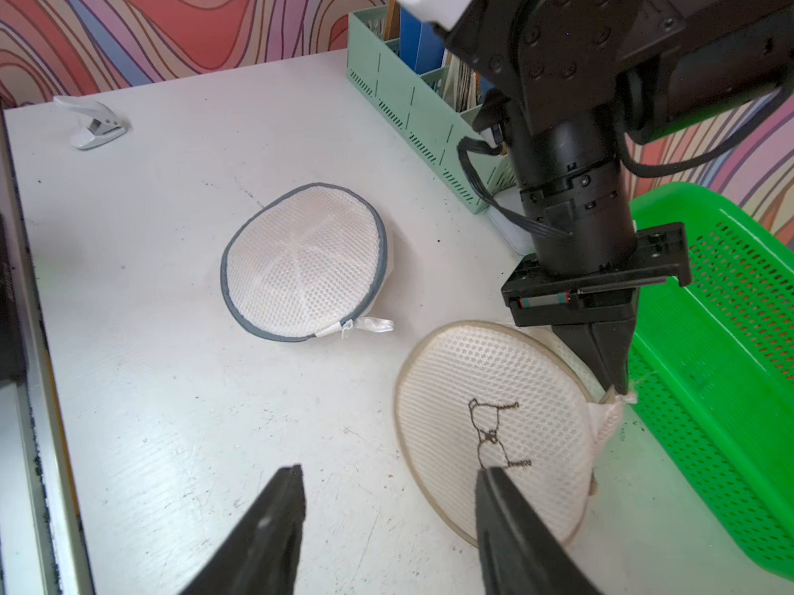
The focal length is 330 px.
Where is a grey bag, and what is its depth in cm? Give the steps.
Position in the image: (302, 263)
Edges: (220, 272), (388, 253)
Apparent span = √((388 − 220)² + (272 − 253)²) = 169 px
Actual span ≈ 16.0 cm
Depth = focal length × actual span ÷ apparent span = 330 × 16.0 ÷ 169 = 31.2 cm
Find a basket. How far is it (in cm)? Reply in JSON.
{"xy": [787, 319], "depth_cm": 38.8}
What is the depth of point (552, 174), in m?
0.187
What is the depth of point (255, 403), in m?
0.310
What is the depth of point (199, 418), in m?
0.297
